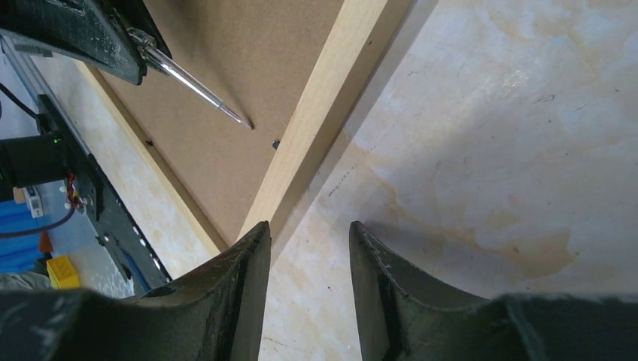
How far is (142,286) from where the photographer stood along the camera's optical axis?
0.38 meters

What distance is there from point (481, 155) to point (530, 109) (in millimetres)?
20

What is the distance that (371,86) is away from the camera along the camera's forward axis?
0.13 metres

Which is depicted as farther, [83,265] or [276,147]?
[83,265]

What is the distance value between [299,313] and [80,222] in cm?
48.5

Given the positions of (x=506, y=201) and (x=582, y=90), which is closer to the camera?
(x=582, y=90)

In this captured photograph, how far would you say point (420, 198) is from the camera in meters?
0.13

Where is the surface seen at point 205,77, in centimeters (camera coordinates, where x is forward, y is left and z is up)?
(18.7, 6.6, 6.0)

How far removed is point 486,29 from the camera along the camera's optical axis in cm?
9.8

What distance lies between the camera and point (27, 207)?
0.73 m

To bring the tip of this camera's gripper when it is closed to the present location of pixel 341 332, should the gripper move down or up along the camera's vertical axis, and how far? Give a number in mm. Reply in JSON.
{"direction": "down", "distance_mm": 63}

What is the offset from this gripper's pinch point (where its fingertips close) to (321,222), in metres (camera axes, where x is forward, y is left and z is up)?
(0.018, -0.005, 0.000)

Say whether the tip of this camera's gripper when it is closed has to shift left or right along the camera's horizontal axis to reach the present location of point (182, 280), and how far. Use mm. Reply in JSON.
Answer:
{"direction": "left", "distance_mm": 31}

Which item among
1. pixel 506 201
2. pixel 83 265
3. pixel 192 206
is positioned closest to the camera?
pixel 506 201

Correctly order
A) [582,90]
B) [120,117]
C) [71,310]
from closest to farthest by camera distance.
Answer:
[71,310] → [582,90] → [120,117]

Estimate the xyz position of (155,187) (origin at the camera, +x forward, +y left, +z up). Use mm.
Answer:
(296, 150, -5)

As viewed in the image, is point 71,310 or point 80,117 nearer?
point 71,310

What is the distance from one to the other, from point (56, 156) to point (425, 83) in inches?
18.97

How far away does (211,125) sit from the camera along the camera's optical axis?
0.641 ft

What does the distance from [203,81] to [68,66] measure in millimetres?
295

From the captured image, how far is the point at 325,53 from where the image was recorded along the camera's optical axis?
0.12 metres

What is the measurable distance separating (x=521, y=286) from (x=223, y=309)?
10.1 centimetres

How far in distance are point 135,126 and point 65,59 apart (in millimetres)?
200

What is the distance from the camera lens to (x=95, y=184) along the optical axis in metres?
0.39

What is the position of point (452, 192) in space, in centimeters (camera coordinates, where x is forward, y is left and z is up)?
(11.9, -4.9, -0.4)

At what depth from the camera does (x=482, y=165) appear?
0.360 ft

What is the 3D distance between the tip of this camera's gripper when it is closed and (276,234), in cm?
4.5
